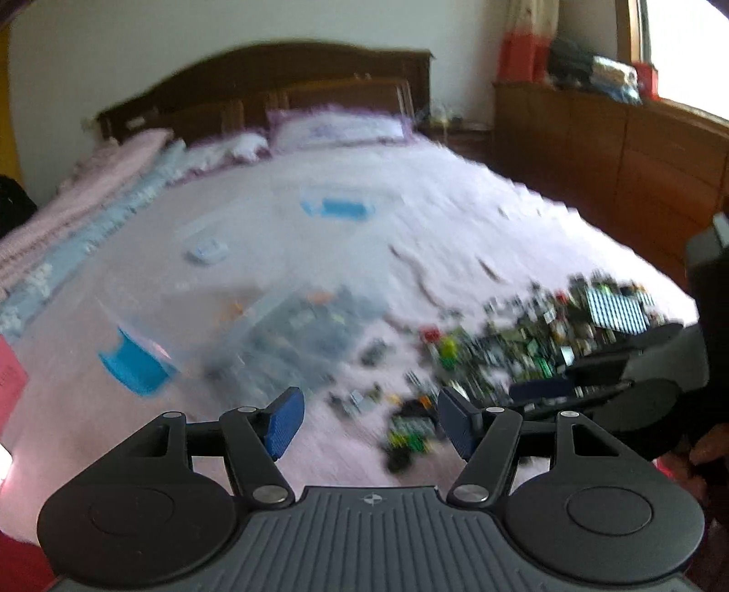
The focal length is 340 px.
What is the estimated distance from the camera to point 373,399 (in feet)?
0.989

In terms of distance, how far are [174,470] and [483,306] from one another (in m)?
0.401

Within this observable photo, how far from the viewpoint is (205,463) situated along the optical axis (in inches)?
9.53

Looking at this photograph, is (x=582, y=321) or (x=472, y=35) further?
(x=472, y=35)

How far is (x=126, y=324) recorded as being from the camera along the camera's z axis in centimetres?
43.6

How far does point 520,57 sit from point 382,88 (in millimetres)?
912

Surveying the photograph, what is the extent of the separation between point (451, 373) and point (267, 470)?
281mm

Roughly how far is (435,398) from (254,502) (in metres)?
0.255

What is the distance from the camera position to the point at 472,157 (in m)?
1.796

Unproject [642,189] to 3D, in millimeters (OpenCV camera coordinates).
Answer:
(1135, -460, 1002)

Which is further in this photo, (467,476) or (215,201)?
(215,201)

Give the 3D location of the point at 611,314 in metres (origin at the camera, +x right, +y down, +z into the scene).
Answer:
(0.295, 0.018, 0.330)

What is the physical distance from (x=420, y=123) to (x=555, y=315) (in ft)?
5.855

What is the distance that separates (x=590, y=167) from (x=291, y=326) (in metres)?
1.600

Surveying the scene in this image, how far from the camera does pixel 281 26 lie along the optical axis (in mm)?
1476

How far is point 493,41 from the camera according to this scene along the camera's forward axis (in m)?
1.678

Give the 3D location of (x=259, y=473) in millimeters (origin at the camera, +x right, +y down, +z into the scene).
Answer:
(-23, 38, 65)

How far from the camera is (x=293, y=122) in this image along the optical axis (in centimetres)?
163.6

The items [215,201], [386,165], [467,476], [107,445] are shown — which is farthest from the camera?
[386,165]

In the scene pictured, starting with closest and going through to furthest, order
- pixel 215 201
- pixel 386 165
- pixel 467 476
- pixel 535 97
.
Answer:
pixel 467 476 → pixel 215 201 → pixel 386 165 → pixel 535 97

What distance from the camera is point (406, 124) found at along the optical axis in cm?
176.7

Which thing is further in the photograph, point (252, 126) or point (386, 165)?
point (252, 126)

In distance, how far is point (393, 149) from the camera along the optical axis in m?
1.364
